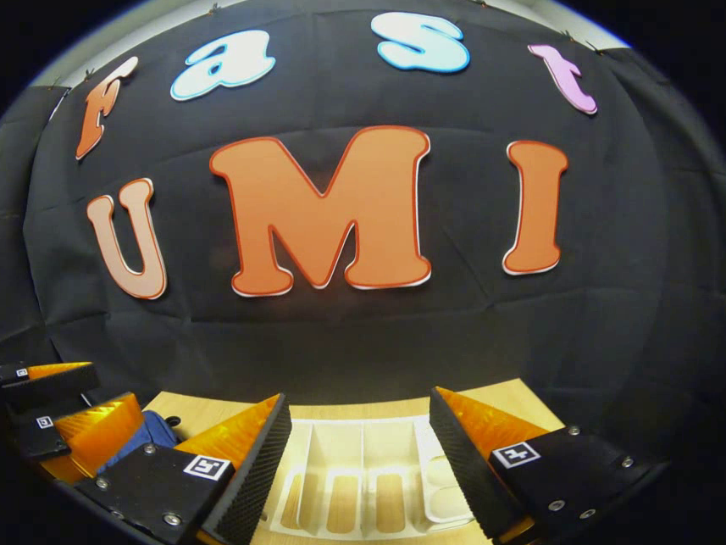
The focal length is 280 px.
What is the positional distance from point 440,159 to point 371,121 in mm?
137

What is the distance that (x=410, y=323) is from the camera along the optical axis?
0.525 meters

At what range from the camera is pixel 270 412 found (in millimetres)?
116

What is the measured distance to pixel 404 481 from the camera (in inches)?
14.03

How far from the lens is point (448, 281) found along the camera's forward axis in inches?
19.40

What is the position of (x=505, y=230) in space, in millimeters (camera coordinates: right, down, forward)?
(274, -91, 463)

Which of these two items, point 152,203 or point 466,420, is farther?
point 152,203

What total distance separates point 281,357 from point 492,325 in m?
0.470

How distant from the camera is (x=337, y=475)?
370 mm

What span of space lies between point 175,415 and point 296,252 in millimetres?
636

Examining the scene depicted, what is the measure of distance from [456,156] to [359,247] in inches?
9.94

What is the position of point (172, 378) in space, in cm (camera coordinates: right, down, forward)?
(-52.5, 33.2, 55.8)

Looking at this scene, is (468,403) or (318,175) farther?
(318,175)

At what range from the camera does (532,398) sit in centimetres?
56.0

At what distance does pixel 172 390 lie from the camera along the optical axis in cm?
56.7

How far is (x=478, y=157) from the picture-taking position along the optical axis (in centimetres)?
41.6
